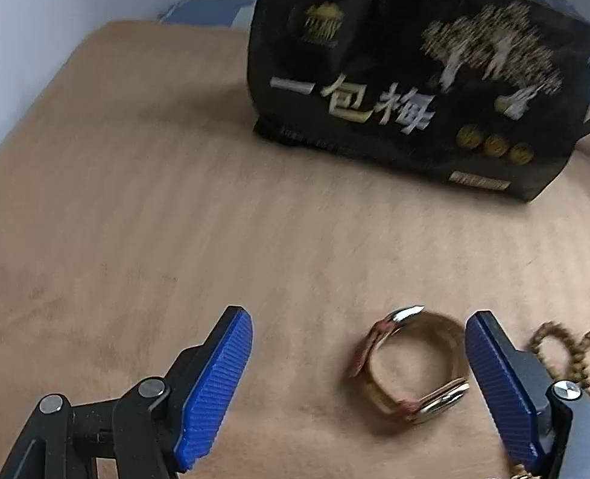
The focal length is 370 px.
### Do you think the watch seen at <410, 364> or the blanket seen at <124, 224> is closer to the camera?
the watch

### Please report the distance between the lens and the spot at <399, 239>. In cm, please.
approx. 22.6cm

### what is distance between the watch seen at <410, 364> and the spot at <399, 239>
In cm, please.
approx. 8.1cm

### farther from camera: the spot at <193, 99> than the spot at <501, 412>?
yep

